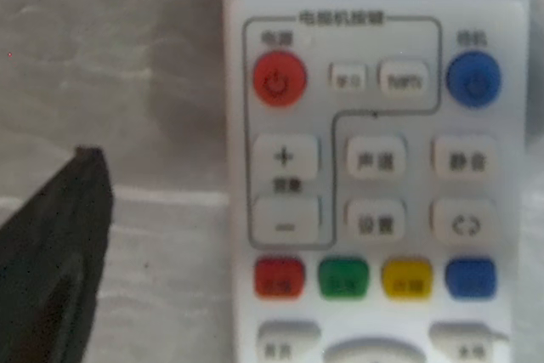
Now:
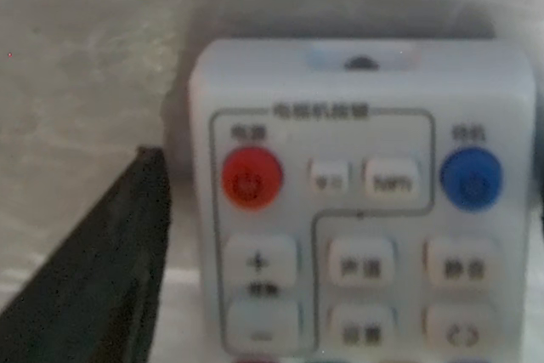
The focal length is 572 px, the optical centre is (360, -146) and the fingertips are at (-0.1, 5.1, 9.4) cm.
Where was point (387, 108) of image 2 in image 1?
[400, 15]
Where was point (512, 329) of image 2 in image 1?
[509, 221]
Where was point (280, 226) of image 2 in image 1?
[303, 124]
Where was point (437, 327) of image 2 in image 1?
[443, 218]
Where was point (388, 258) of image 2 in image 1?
[400, 152]
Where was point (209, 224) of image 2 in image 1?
[239, 124]
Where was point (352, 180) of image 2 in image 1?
[368, 80]
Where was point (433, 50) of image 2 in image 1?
out of view
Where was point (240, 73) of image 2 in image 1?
out of view
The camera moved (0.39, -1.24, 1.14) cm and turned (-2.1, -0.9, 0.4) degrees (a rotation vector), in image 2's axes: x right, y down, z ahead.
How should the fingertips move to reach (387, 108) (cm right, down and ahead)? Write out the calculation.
Match in image 1: (400, 15)
Lens distortion: small
Without the rotation = (400, 15) rotated by (2.1, 0.9, -0.4) degrees = (410, -8)
Shift in y = -8 − 108 = -116 px
Pixels from centre = -8 − (-146) = 138 px
Depth = (focal length × move down − pixels from centre × move ahead) / shift = (572 × (-1.24) − 138 × 1.14) / (-116) = (-709.28 − 157.32) / (-116) = -866.6 / (-116) = 7.5 cm
Right of the camera ≈ 0.4 cm
Down from the camera ≈ 3.1 cm
From the fingertips = (right, down, depth) − fingertips = (0.4, 3.1, 7.5) − (-0.1, 5.1, 9.4) = (0.5, -2.0, -1.9) cm
Between the fingers? no
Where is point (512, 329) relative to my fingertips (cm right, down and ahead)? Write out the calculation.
Match in image 1: (509, 221)
Lens distortion: small
Without the rotation = (509, 221) rotated by (2.1, 0.9, -0.4) degrees = (518, 192)
Shift in y = 192 − 329 = -137 px
Pixels from centre = 192 − (-146) = 338 px
Depth = (focal length × move down − pixels from centre × move ahead) / shift = (572 × (-1.24) − 338 × 1.14) / (-137) = (-709.28 − 385.32) / (-137) = -1094.6 / (-137) = 8.0 cm
Right of the camera ≈ 2.1 cm
Down from the camera ≈ 6.2 cm
From the fingertips = (right, down, depth) − fingertips = (2.1, 6.2, 8.0) − (-0.1, 5.1, 9.4) = (2.2, 1.1, -1.4) cm
Between the fingers? maybe
